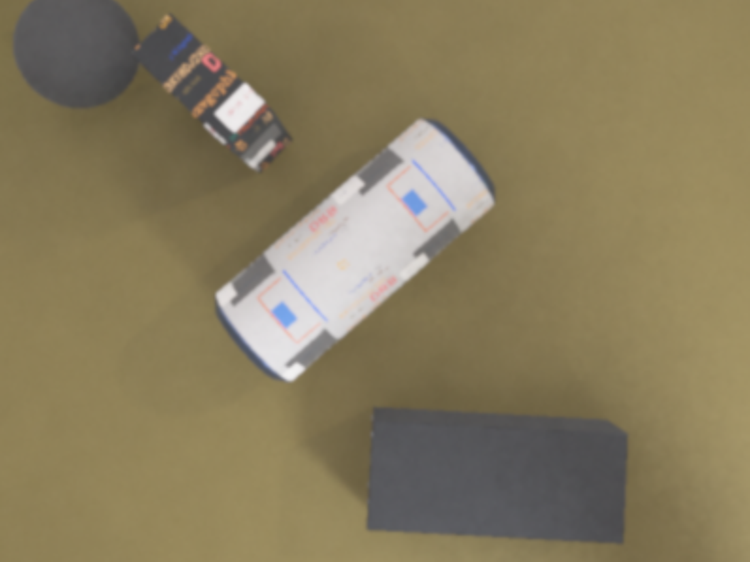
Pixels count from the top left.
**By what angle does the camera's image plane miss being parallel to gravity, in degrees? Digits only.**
89

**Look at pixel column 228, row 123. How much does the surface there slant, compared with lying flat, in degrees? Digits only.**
0

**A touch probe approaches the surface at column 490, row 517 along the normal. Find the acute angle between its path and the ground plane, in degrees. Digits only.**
90

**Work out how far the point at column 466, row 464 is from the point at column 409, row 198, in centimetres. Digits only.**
12.2

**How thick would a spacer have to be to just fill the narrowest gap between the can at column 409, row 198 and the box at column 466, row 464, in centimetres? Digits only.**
3.7

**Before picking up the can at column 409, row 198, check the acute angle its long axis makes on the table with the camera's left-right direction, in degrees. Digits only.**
41

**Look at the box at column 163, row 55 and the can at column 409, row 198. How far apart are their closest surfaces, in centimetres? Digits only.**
3.4

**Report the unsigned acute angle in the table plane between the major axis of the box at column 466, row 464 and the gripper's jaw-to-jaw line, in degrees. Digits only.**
5

